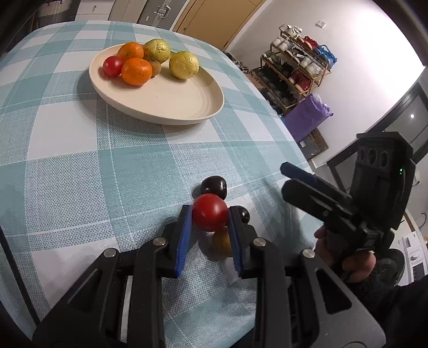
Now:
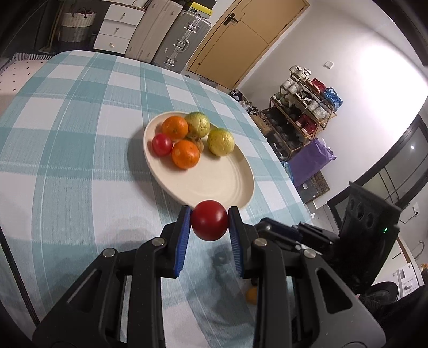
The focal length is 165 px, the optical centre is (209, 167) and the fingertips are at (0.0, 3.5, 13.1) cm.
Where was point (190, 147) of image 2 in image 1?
[140, 62]
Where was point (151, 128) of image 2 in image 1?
[103, 57]
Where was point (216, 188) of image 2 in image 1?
[178, 105]
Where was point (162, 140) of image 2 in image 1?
[112, 62]
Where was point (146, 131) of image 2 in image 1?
[95, 58]
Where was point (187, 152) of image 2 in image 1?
[137, 66]
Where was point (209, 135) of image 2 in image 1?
[170, 59]
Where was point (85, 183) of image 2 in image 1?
[33, 109]
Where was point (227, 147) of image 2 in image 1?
[188, 65]
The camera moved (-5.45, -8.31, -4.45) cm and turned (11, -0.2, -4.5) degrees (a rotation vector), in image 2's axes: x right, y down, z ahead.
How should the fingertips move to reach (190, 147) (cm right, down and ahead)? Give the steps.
In image 1: (140, 62)
Lens distortion: too large to triangulate
Depth ~ 24.5 cm
Right of the camera = (x - centre x) * depth / focal length = (190 - 209) * 24.5 / 165 = -2.8 cm
Down from the camera = (y - centre y) * depth / focal length = (147 - 167) * 24.5 / 165 = -3.0 cm
From the fingertips = (right, down, depth) - fingertips = (-2.8, -3.0, 24.5) - (0.0, 3.5, 13.1) = (-2.8, -6.5, 11.4) cm
Would closing now pinch that exact spot? no
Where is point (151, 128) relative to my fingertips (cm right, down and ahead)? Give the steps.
In image 1: (103, 57)
Lens distortion: too large to triangulate
Depth ~ 24.5 cm
Right of the camera ~ -9.2 cm
Down from the camera ~ -6.0 cm
From the fingertips = (right, down, depth) - fingertips = (-9.2, -6.0, 24.5) - (0.0, 3.5, 13.1) = (-9.2, -9.5, 11.4) cm
Would closing now pinch that exact spot? no
